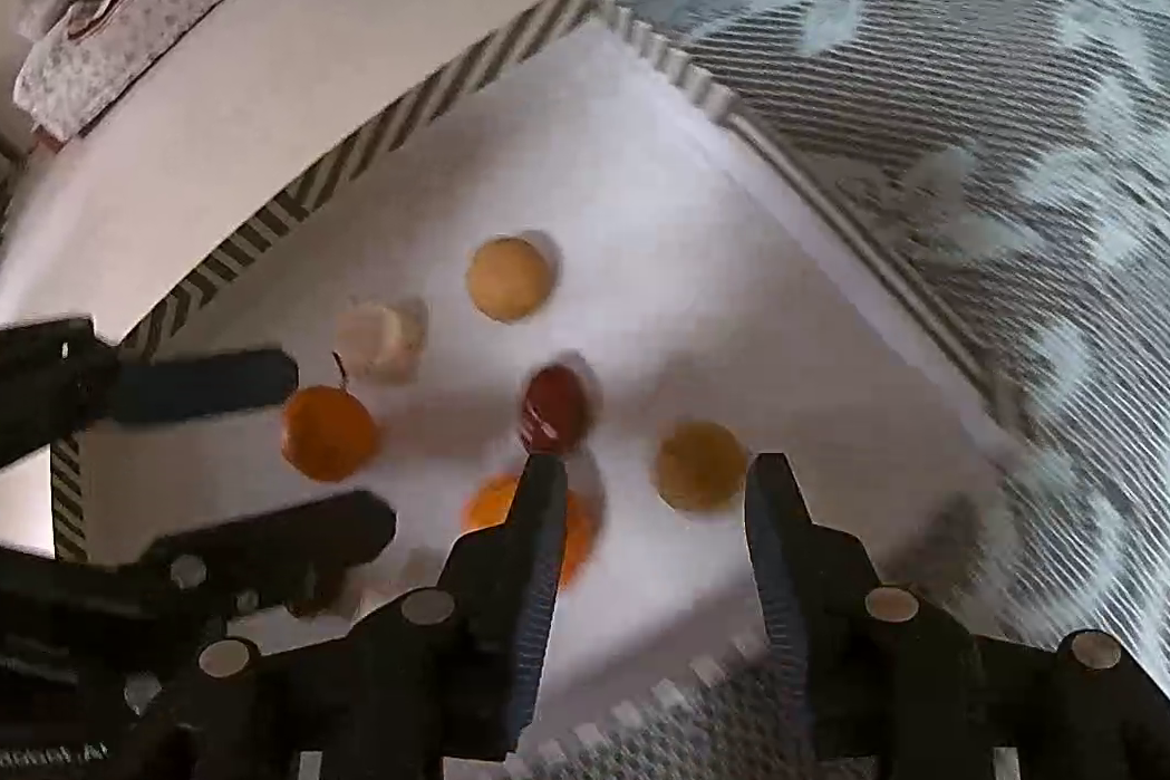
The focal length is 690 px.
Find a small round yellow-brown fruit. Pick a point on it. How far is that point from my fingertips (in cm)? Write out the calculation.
Where the fingertips would meet: pixel (649, 477), depth ≈ 12.9 cm
Small round yellow-brown fruit: pixel (512, 277), depth ≈ 21.9 cm
Forward = object depth - fingertip depth = 21.9 - 12.9 = 9.0 cm
Right of the fingertips ≈ -4.3 cm
Down from the fingertips ≈ -4.0 cm
Total distance = sqrt(forward^2 + right^2 + down^2) = sqrt(9.0^2 + (-4.3)^2 + (-4.0)^2) = 10.7 cm
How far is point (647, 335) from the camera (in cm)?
21.2
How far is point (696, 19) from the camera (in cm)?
27.7
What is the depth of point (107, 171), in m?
1.972
